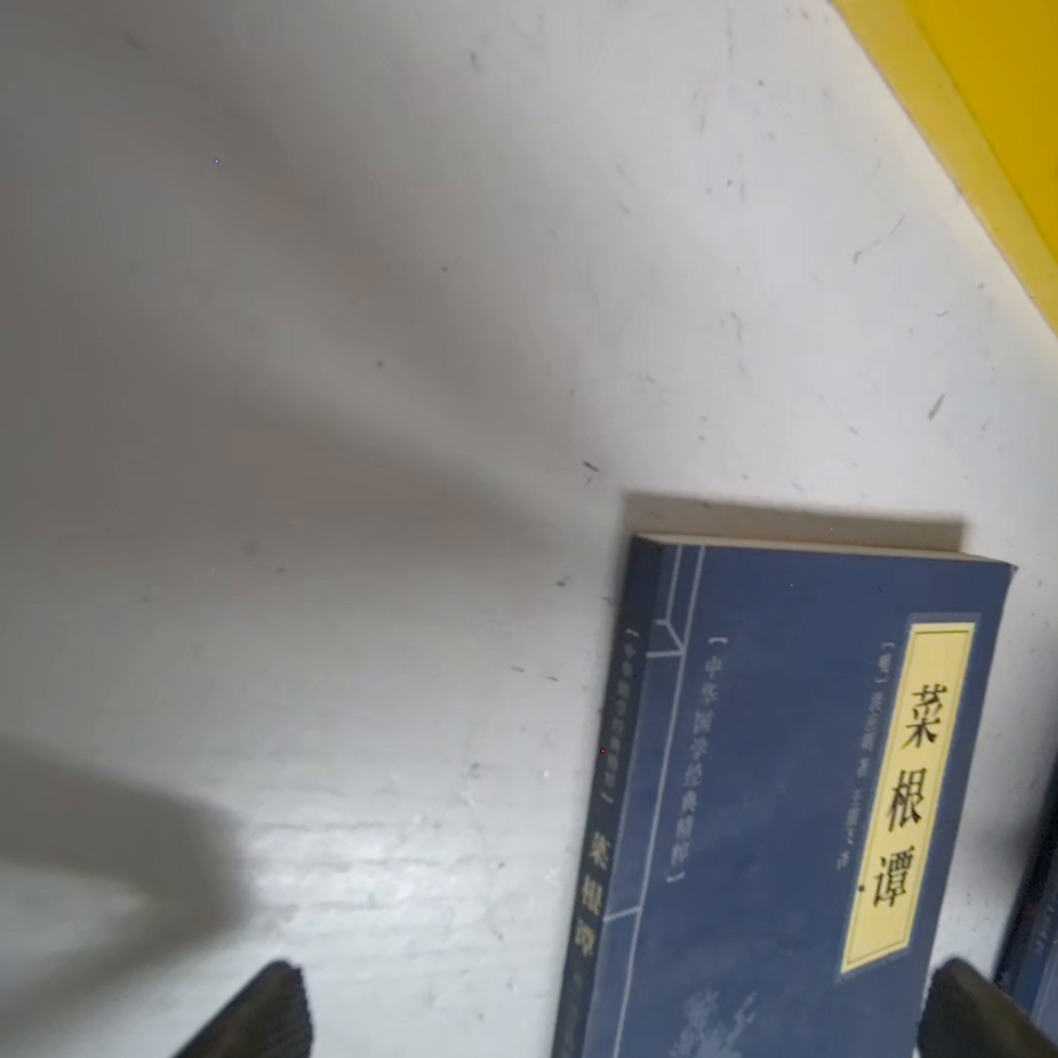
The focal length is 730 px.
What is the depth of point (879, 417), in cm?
17.4
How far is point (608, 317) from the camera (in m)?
0.119
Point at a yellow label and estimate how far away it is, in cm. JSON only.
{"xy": [937, 646], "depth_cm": 19.0}
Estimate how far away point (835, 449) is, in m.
0.165
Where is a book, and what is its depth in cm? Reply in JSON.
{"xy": [800, 668], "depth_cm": 15.8}
